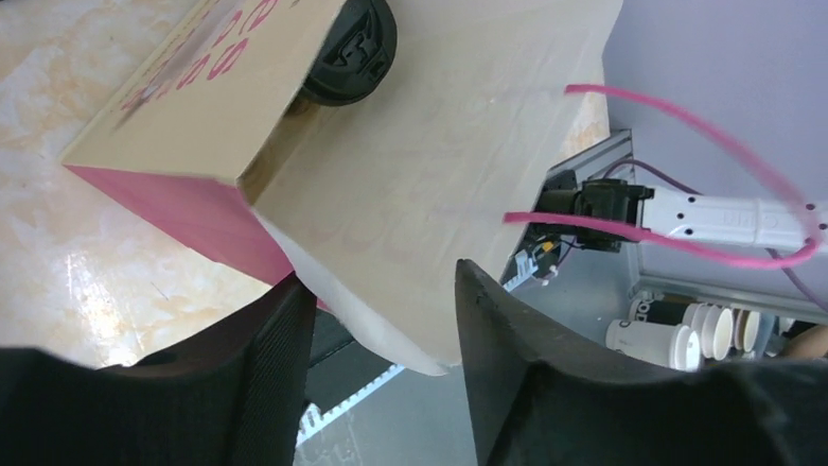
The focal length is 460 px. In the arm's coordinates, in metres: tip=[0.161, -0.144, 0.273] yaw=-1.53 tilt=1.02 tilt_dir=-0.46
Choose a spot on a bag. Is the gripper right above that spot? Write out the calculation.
Bag: pixel (360, 192)
Where the gripper would land: (178, 228)
Error right in the picture ≈ 0.059 m
Error up in the picture ≈ 0.028 m
Picture right, in the arm's axes = (cos(yaw), sin(yaw)) = (cos(-1.53), sin(-1.53)) = (0.041, -0.999)
Picture up, in the arm's axes = (-sin(yaw), cos(yaw)) = (0.999, 0.041)
Move = error right × picture right + error up × picture up = 0.059 × (0.041, -0.999) + 0.028 × (0.999, 0.041) = (0.030, -0.058) m
Target = tip + move = (0.161, -0.144) + (0.030, -0.058) = (0.191, -0.202) m
Distance to move = √(0.030² + (-0.058)²) = 0.065 m
Lined up (within 0.02 m)? 0.065 ≥ 0.02, so no
